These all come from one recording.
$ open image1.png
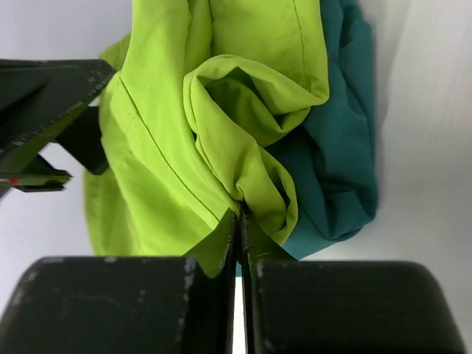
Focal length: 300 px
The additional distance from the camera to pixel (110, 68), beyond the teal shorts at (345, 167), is 3 centimeters.
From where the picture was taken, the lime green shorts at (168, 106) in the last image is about 18 centimeters away.
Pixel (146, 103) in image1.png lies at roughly 19 centimeters from the camera.
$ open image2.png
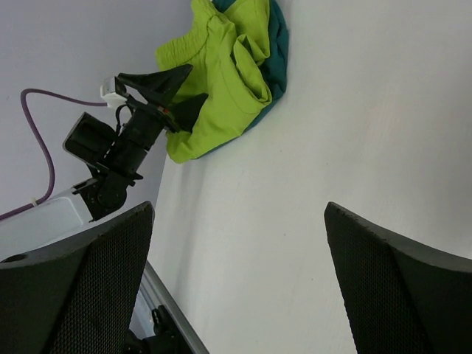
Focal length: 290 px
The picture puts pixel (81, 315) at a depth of 8 centimeters.
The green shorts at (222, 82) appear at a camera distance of 45 centimeters.
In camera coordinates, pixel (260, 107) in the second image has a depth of 42 centimeters.
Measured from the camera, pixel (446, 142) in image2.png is 27 centimeters away.
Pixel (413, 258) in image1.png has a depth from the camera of 14 centimeters.
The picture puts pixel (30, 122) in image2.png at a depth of 59 centimeters.
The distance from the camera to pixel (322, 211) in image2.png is 36 centimeters.
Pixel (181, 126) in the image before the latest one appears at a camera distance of 17 centimeters.
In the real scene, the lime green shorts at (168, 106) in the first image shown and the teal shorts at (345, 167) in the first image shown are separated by 11 centimeters, point to point.
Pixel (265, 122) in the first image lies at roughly 17 centimeters from the camera.
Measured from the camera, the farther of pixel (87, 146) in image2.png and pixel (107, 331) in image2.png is pixel (87, 146) in image2.png.
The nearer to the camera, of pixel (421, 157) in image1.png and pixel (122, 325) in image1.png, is pixel (122, 325) in image1.png.
